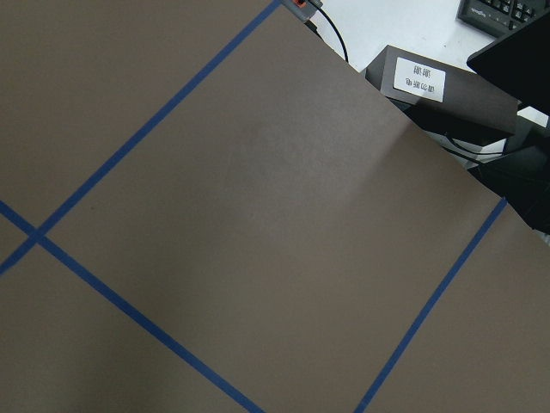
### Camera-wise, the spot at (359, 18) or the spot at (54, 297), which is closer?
the spot at (54, 297)

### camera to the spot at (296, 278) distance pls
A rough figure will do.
463 mm

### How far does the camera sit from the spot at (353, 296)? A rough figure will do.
474 mm

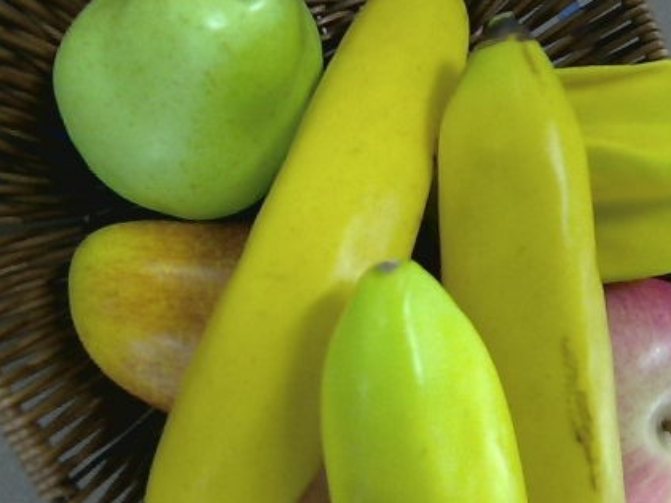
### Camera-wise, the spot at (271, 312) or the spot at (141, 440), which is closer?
the spot at (271, 312)

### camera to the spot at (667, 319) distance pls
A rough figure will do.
204 mm

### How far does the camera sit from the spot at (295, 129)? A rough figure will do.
192 mm

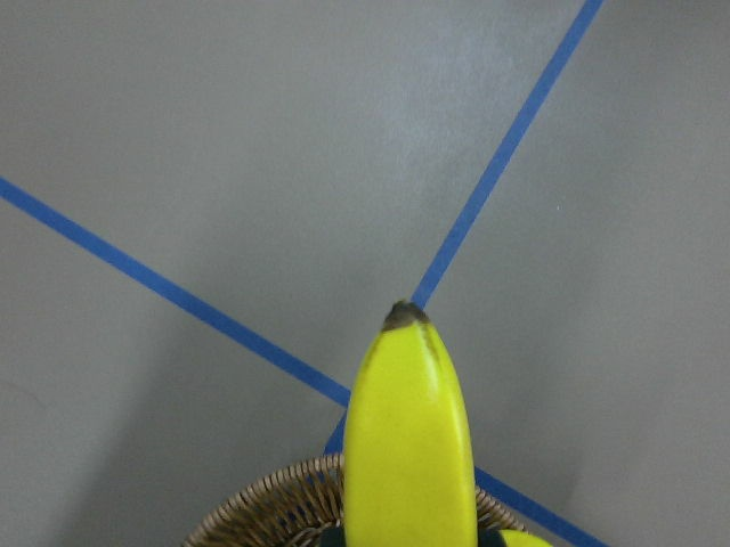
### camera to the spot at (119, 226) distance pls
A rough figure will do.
318 mm

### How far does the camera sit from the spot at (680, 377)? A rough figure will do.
331 mm

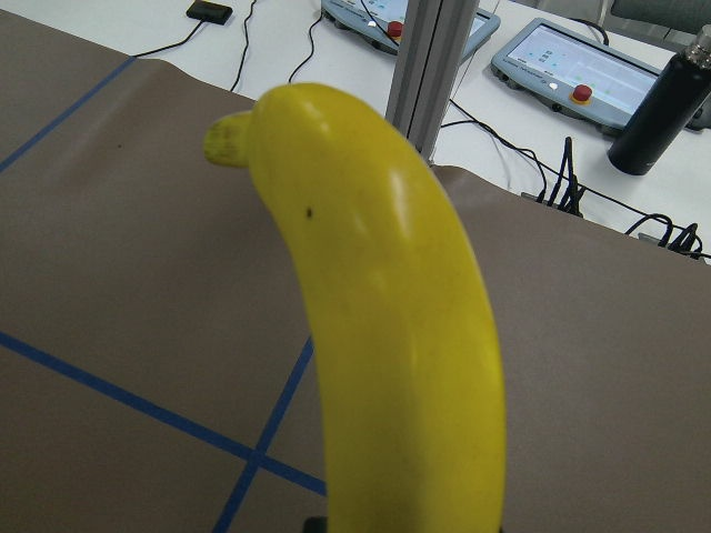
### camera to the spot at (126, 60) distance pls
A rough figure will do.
691 mm

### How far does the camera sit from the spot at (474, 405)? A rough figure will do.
108 mm

